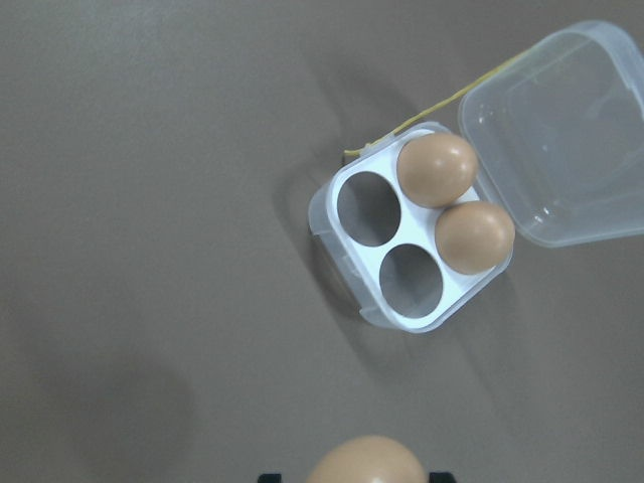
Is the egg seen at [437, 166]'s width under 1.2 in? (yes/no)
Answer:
No
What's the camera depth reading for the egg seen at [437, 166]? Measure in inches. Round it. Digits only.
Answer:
10
